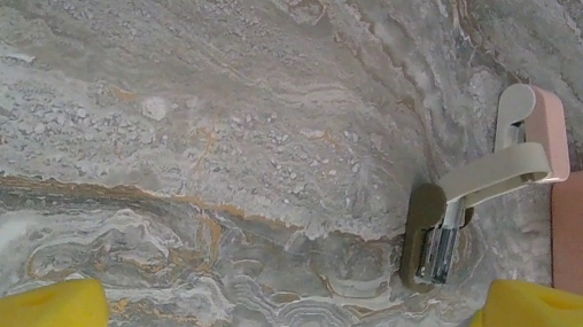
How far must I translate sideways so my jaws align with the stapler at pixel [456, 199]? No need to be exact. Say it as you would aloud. right by nine centimetres
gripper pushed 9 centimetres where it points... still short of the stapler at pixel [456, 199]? yep
